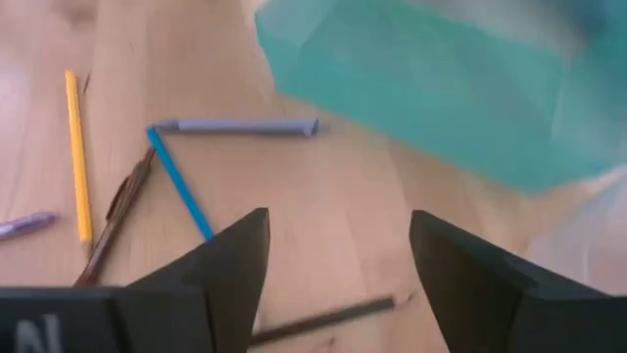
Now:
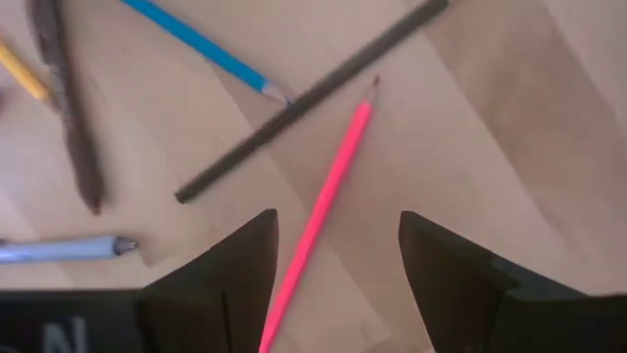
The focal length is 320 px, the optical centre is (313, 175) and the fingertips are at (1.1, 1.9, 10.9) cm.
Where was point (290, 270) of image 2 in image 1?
out of view
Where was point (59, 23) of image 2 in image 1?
[135, 199]
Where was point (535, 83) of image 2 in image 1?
out of view
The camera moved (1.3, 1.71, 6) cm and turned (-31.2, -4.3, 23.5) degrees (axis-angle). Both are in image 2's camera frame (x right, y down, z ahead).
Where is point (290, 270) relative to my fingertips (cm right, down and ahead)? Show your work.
Match in image 1: out of view, so can't triangulate
Depth by eye ≈ 16.3 cm
Right of the camera = (x - centre x) · depth / focal length = (290 - 313) · 16.3 / 320 = -1.2 cm
Down from the camera = (y - centre y) · depth / focal length = (270 - 175) · 16.3 / 320 = 4.8 cm
From the fingertips = (right, down, depth) - fingertips = (-1.2, 4.8, 16.3) - (1.1, 1.9, 10.9) = (-2.3, 2.9, 5.4) cm
Would closing now pinch that exact spot? no
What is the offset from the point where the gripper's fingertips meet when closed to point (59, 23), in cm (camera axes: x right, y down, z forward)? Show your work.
Match in image 1: (135, 199)
Lens distortion: small
With the camera's turn undone = (135, 199) rotated by (31.2, 4.3, -23.5) degrees = (146, 91)
Disparity in x = 146 - 59 = 87 px
Pixels from centre = 146 - 313 = -167 px
Depth = (focal length · move right - pixels from centre · move ahead) / disparity = (320 · 1.3 - (-167) · 6) / 87 = (416 - (-1002)) / 87 = 1418 / 87 = 16.3 cm
Right of the camera ≈ -13.1 cm
Down from the camera ≈ -7.9 cm
From the fingertips = (right, down, depth) - fingertips = (-13.1, -7.9, 16.3) - (1.1, 1.9, 10.9) = (-14.2, -9.8, 5.4) cm
Would closing now pinch that exact spot? no
